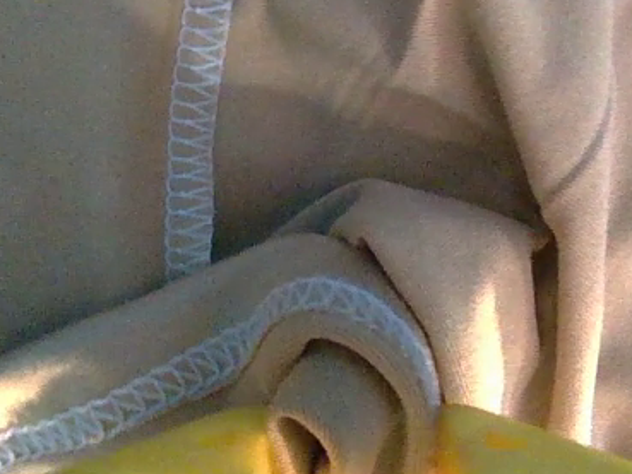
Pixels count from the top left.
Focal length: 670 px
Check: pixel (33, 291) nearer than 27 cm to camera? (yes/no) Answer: yes
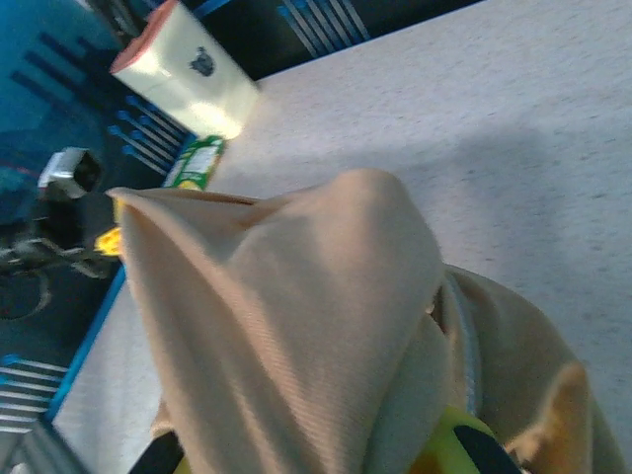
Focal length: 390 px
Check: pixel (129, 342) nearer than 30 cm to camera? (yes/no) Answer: no
